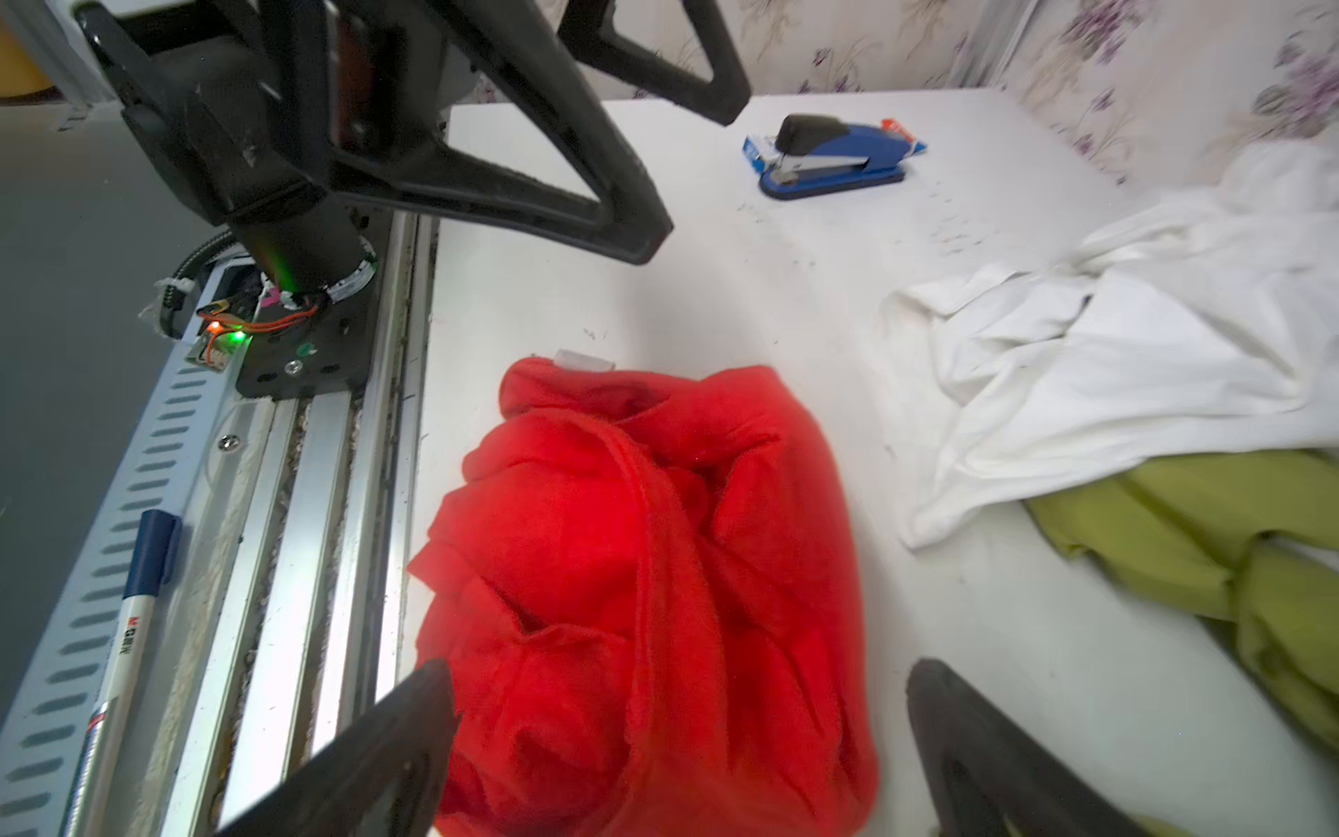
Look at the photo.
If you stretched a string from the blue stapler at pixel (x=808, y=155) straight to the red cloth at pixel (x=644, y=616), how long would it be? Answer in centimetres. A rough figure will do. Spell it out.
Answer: forty-three centimetres
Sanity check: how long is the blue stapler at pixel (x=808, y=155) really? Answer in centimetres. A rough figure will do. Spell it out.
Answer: sixteen centimetres
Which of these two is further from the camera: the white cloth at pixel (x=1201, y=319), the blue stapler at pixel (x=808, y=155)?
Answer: the blue stapler
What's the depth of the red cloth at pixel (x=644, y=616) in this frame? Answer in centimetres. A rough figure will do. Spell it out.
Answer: twelve centimetres
